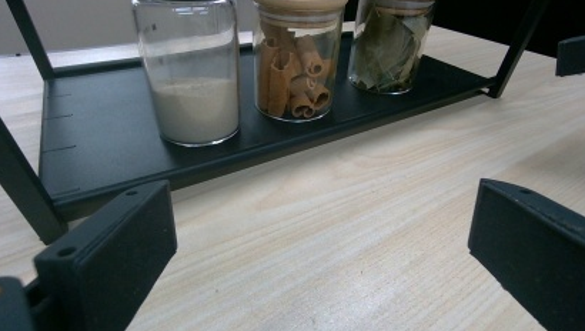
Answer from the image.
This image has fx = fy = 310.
What is the depth value of point [220, 42]? Use cm. Answer in JSON. -> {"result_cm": 17.8}
How far does point [209, 230] lie from the point of view of this shot? Use cm. Answer in JSON. -> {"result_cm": 16.1}
How far away from the viewer does point [19, 173] sit? Use cm. Answer in JSON. -> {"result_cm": 13.2}
What depth would a depth sensor at the camera report for point [224, 223]? Use cm. Answer in JSON. -> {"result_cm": 16.6}
Out of point [491, 277] and point [27, 154], which is closer in? Answer in JSON. -> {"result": "point [491, 277]"}
Tell me the distance between point [491, 277] and point [224, 223]. Use cm. Answer in JSON. -> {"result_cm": 13.6}
Give the depth of point [378, 76] relative to the camera. Use cm. Answer in JSON. -> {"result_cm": 29.2}
